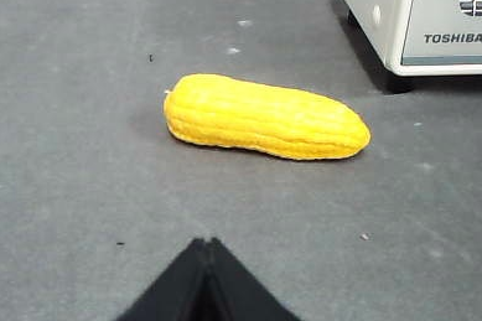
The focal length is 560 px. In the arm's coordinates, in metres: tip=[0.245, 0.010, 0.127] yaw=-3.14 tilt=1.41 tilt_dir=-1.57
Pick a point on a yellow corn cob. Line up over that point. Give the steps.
Yellow corn cob: pixel (216, 110)
Going straight down, the gripper lands: below the picture
Gap right in the picture ≈ 0.005 m
Gap up in the picture ≈ 0.230 m
Picture right, in the arm's axes = (cos(yaw), sin(yaw)) = (cos(-3.14), sin(-3.14)) = (-1.000, -0.002)
Picture up, in the arm's axes = (-sin(yaw), cos(yaw)) = (0.002, -1.000)
Move = gap right · picture right + gap up · picture up = 0.005 · (-1.000, -0.002) + 0.230 · (0.002, -1.000) = (-0.005, -0.230) m
Target = tip + move = (0.245, 0.010) + (-0.005, -0.230) = (0.240, -0.220) m
Distance to move = √((-0.005)² + (-0.230)²) = 0.230 m
Lined up already (within 0.02 m)? 0.230 ≥ 0.02, so no
